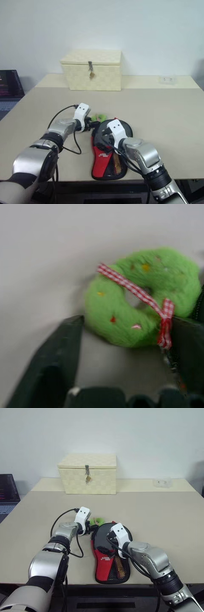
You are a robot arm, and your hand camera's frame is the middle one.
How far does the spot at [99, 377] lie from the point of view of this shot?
Somewhere near 9.5 cm.
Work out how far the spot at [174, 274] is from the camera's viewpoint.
9.3 cm from the camera.
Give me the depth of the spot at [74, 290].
The camera is 11.0 cm from the spot at [74, 290].
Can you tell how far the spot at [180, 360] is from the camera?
I'd estimate 8.2 cm.
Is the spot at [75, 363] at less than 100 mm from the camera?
yep
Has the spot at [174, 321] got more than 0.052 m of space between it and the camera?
yep
